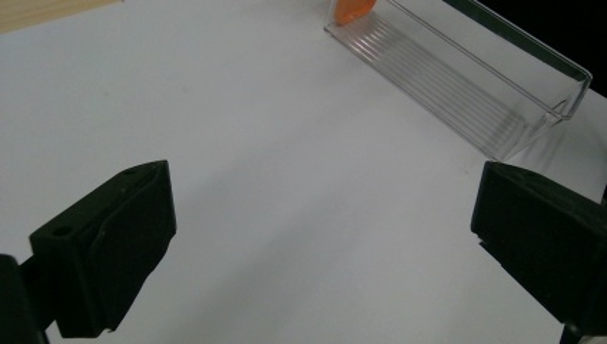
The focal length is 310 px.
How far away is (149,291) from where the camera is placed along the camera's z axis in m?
0.192

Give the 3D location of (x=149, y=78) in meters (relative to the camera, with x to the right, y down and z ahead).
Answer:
(-0.140, -0.085, 0.280)

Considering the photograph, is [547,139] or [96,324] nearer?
[96,324]

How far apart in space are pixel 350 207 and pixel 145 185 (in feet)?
0.641

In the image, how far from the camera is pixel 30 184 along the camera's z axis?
0.211 meters

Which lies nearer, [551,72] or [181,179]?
[181,179]

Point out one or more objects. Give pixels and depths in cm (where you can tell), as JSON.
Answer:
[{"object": "case", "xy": [350, 7]}, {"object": "tray", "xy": [465, 79], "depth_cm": 38.0}]

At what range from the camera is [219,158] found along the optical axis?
252 millimetres

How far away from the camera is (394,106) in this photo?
0.330 meters

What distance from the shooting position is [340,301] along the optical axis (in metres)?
0.213

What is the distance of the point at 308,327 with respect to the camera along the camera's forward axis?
20.0 centimetres

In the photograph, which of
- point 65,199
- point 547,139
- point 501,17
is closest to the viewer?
point 65,199

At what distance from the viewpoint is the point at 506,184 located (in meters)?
0.078

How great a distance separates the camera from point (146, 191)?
0.251 ft

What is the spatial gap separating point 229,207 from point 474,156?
0.815 feet

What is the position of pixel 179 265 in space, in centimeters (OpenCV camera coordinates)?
(-8.1, 6.1, 20.3)

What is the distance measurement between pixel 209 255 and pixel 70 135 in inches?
5.69

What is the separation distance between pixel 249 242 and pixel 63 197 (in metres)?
0.131
